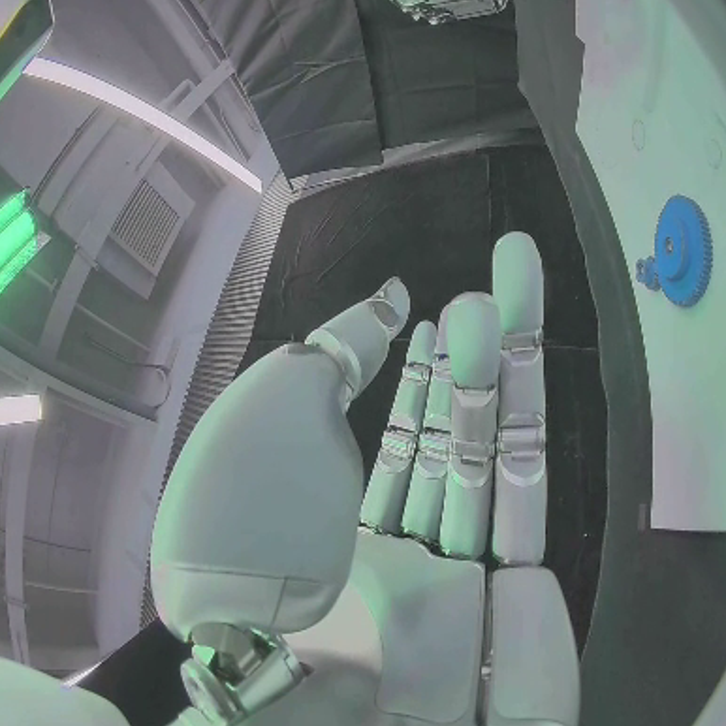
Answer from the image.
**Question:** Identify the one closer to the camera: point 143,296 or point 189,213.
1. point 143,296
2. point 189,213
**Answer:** 1.

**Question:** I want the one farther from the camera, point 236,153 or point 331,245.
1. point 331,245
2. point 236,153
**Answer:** 2.

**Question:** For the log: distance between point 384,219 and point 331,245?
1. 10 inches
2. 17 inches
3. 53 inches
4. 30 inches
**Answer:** 1.

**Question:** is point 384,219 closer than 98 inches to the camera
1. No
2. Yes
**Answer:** 2.

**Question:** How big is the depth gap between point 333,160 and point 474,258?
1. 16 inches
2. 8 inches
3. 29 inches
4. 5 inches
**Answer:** 1.

